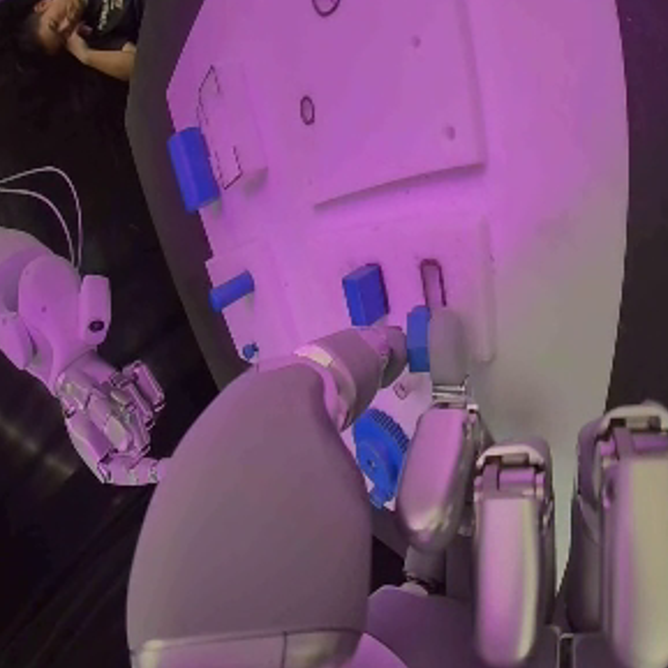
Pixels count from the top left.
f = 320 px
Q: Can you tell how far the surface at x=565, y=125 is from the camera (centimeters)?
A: 8.3 centimeters.
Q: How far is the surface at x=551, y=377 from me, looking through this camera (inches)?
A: The camera is 4.7 inches from the surface at x=551, y=377.
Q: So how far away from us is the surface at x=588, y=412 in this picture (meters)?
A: I'd say 0.110 meters.
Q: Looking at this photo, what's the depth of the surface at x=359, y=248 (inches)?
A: That's 7.0 inches.
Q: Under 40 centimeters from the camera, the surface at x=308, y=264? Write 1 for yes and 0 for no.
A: 1
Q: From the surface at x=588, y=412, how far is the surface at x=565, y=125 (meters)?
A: Straight line: 0.099 meters.
